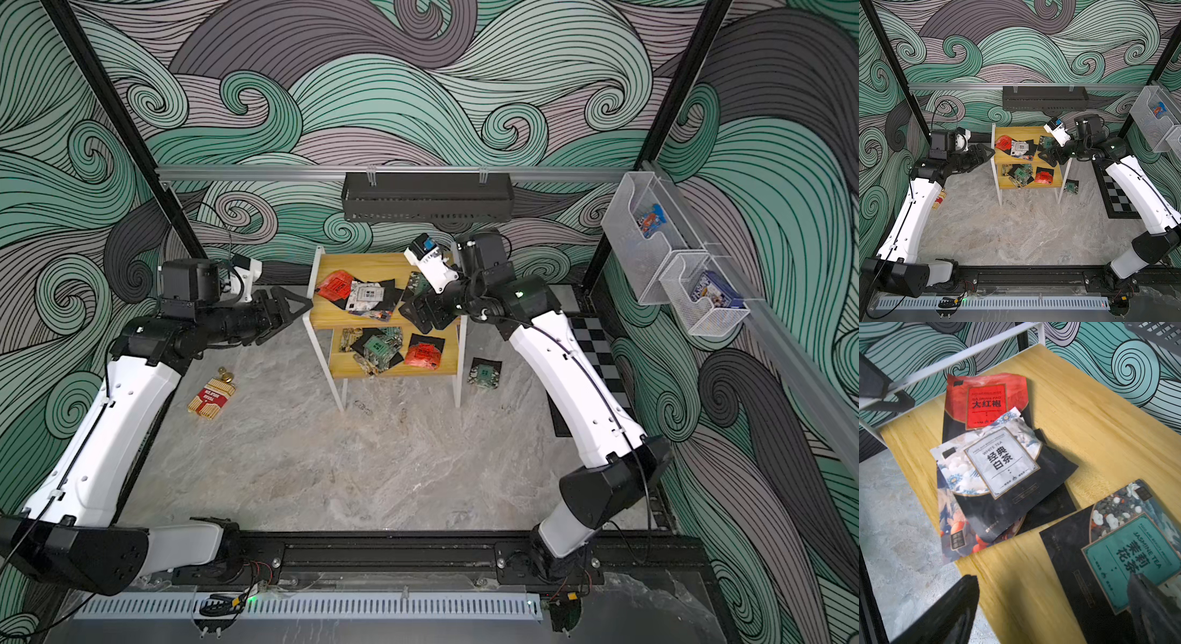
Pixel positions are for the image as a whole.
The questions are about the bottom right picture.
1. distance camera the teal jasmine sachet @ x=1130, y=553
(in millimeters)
About 105 mm.
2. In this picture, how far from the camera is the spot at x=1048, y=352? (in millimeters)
About 210 mm.
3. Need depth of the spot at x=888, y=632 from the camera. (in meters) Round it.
About 0.42 m.
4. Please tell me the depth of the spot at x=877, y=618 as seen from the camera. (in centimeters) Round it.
About 44 cm.
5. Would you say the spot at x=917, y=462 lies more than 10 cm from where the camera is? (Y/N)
Y.
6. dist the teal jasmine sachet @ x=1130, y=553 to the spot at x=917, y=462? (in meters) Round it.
About 0.17 m.
